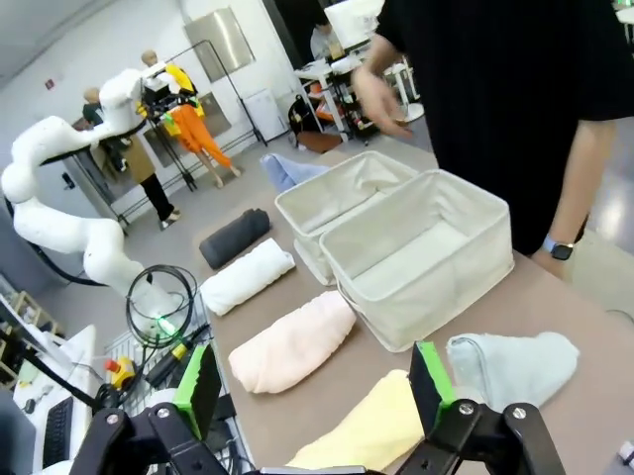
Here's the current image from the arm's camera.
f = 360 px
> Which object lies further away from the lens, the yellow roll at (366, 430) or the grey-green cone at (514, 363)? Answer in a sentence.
The yellow roll is the farther one.
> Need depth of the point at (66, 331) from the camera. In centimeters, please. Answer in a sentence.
Its depth is about 293.5 centimetres.
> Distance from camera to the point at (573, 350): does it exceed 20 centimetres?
Yes.
